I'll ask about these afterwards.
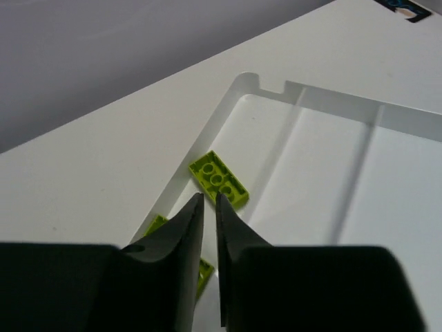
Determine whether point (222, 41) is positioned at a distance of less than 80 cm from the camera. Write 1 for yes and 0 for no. 1
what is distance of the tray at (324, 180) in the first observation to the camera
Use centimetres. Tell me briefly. Maybe 27.5 cm.
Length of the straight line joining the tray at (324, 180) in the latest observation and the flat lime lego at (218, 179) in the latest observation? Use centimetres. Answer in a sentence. My estimate is 10.8 cm.
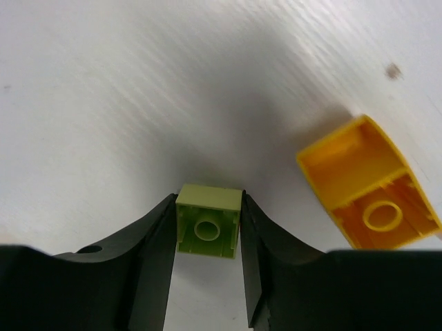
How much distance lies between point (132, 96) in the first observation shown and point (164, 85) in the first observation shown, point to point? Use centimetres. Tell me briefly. 4.8 cm or so.
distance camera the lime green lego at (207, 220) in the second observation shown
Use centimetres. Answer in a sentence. It's 13.4 cm away.
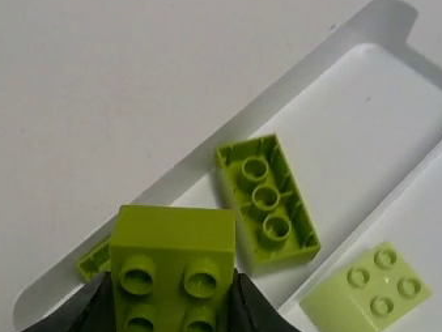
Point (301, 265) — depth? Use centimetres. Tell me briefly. Looks like 24.9 cm.
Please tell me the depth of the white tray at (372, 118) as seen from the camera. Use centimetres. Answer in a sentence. The white tray at (372, 118) sits about 29.7 cm away.
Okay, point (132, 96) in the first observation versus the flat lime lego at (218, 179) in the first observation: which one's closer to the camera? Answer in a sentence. The nearer one is the flat lime lego at (218, 179) in the first observation.
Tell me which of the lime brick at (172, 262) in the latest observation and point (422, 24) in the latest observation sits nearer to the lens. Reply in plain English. The lime brick at (172, 262) in the latest observation, it seems.
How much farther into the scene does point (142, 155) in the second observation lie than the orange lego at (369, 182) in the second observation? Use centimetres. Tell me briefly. 5.0 cm behind.
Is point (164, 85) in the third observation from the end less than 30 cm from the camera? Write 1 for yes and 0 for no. 0
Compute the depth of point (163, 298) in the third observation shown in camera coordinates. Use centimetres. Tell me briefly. Estimated at 13.6 cm.
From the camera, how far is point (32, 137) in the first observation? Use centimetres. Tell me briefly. Roughly 41.6 cm from the viewpoint.
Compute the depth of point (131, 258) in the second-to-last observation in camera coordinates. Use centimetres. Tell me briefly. About 6.9 cm from the camera.
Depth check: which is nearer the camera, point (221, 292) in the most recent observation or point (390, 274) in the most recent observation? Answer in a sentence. Point (221, 292) in the most recent observation is closest.
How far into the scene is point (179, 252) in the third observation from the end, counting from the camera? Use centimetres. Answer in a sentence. It's about 7.7 cm away.
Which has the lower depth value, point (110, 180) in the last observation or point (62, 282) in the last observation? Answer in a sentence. Point (62, 282) in the last observation is closest.
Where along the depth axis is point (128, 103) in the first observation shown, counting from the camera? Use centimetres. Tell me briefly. 38.5 cm.
